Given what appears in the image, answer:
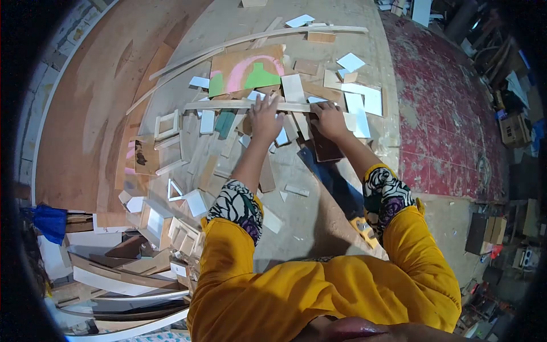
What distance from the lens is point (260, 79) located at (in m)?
0.578

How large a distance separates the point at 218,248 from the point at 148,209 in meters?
0.528

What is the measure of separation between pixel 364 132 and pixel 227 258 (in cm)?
54.1

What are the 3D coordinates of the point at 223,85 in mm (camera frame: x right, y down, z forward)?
(-225, -347, 575)

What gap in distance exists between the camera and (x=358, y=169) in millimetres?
393

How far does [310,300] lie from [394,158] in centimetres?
54.7

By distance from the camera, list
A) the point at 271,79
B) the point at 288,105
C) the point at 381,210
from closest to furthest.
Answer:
the point at 381,210 → the point at 288,105 → the point at 271,79

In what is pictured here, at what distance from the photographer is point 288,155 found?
22.21 inches

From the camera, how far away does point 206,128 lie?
0.557 m

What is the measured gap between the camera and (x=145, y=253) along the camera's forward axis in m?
1.057

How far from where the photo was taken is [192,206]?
0.551 metres

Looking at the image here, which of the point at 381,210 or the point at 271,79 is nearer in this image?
the point at 381,210

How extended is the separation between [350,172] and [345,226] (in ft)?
0.578

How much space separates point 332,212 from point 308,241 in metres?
0.122

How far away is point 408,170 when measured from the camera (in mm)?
1102

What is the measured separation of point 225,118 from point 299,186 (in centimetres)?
33.8

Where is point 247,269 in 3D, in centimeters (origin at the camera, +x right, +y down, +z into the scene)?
(-6.3, 16.3, 27.3)

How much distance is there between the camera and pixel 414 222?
239mm

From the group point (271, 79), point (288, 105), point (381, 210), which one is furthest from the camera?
point (271, 79)

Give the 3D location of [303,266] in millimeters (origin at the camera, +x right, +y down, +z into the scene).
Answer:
(44, 188, 333)

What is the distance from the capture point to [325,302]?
198 mm

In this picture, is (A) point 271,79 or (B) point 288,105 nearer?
(B) point 288,105

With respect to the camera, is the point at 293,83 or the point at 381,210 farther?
the point at 293,83
